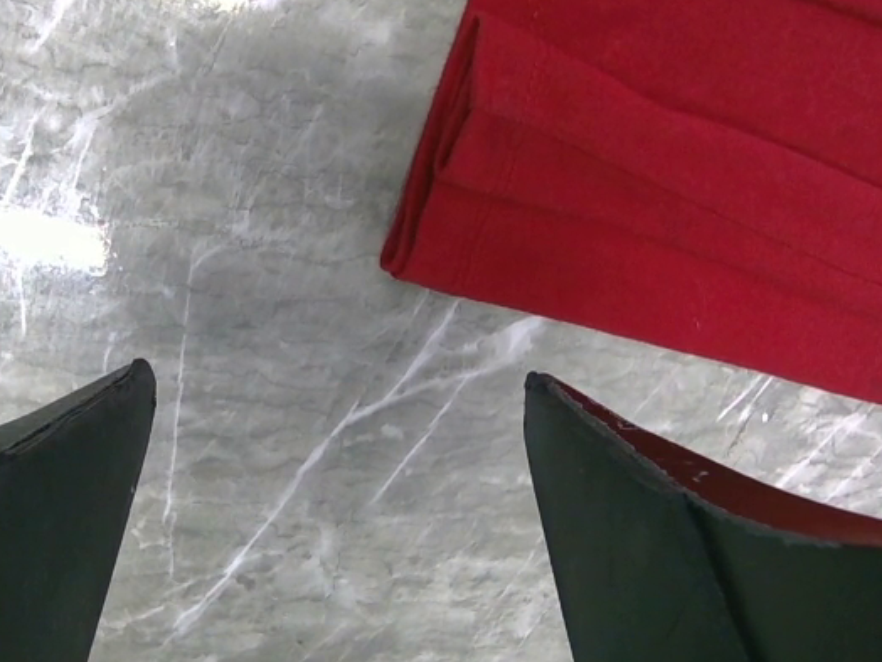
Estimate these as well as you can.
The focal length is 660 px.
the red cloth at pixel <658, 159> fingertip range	12.4 centimetres
